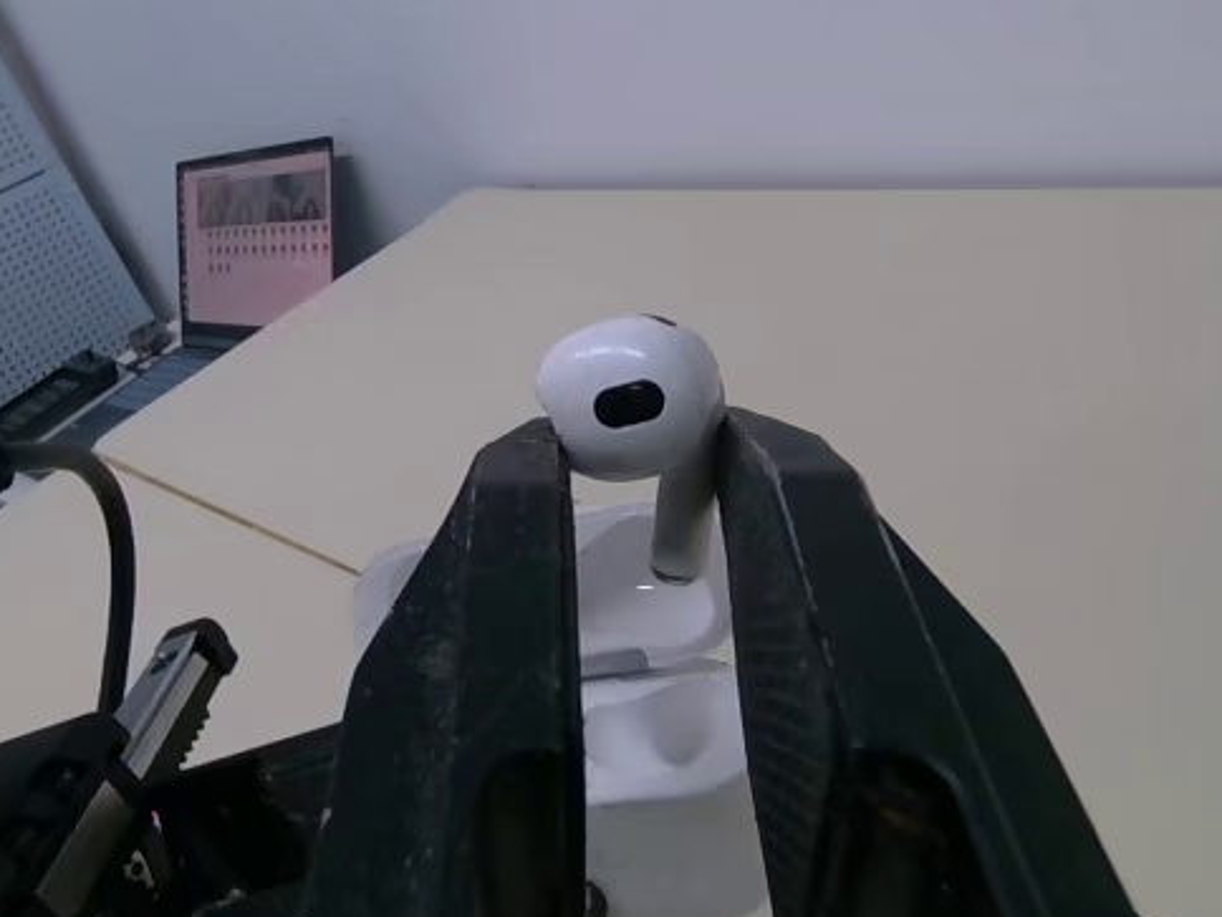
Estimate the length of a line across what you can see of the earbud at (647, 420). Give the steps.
Physical size: about 2.7 cm
Endpoints: (599, 323), (708, 543)
Size in the image = sqrt((708 - 599)^2 + (543 - 323)^2) = 246 px
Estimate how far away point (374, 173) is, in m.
0.95
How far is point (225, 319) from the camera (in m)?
1.08
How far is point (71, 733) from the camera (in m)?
0.14
